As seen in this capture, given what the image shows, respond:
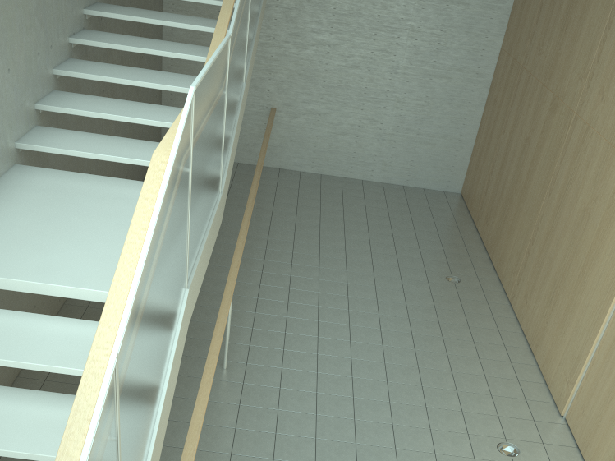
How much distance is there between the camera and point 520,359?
6.99 m

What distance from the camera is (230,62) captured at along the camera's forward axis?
5.10 metres

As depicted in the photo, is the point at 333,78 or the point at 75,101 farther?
the point at 333,78

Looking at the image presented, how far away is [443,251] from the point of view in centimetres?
934

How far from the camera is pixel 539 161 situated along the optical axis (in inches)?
323

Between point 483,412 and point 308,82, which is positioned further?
point 308,82

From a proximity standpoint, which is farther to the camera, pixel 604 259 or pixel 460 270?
pixel 460 270

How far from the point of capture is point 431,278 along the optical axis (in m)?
8.49

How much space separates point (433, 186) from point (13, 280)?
8579 mm

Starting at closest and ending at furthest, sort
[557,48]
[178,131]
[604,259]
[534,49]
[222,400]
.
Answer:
[178,131]
[222,400]
[604,259]
[557,48]
[534,49]

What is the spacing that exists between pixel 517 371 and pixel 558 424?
2.78 ft

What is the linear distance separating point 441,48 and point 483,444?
6.73 meters

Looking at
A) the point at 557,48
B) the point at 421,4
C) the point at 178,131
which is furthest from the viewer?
the point at 421,4

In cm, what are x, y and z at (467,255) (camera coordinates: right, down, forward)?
(206, 33, 932)

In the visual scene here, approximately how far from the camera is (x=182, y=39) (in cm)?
1089

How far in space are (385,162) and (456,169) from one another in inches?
42.9

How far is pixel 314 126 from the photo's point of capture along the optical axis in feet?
37.0

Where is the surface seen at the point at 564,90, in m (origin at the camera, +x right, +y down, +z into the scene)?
(2.62, -1.34, 7.91)

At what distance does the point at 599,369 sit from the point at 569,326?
755mm

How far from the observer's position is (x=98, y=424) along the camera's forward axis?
202cm

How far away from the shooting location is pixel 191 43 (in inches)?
429

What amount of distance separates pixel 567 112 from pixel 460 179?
12.7 ft

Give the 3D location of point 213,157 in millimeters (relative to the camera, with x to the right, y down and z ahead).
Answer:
(-585, -427, 4588)
